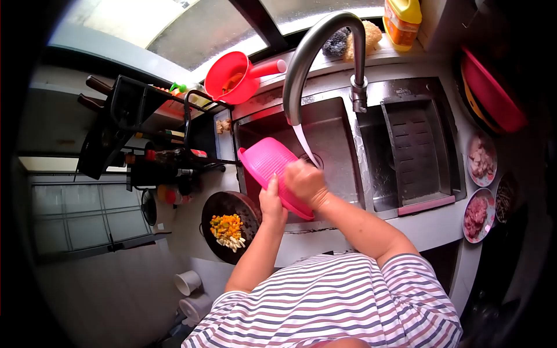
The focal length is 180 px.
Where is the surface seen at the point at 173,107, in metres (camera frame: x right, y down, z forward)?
(-0.450, -0.262, 0.562)

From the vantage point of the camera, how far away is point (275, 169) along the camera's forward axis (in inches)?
17.34

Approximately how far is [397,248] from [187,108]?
0.573 metres

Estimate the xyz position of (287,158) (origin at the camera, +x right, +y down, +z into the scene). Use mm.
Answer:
(0, -42, 461)

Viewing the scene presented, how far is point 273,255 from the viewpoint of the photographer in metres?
0.378

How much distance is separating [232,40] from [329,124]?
2142 millimetres

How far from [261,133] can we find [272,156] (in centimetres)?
25.0

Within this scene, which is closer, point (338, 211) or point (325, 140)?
point (338, 211)

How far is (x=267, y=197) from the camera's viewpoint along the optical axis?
39.6 cm

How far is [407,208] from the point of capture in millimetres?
411

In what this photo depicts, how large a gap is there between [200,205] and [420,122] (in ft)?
2.983

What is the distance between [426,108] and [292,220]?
1.901 ft

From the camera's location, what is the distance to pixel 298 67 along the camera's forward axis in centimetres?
16.5

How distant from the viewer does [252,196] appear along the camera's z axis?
573mm

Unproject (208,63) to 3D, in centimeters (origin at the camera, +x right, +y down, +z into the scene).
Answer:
(-41.7, -58.5, 73.9)

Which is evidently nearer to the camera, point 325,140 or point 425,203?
point 425,203

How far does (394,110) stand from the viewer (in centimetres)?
46.5

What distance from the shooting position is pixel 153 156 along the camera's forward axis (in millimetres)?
405

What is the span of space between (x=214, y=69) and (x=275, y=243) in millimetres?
553

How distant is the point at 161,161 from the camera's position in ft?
1.447
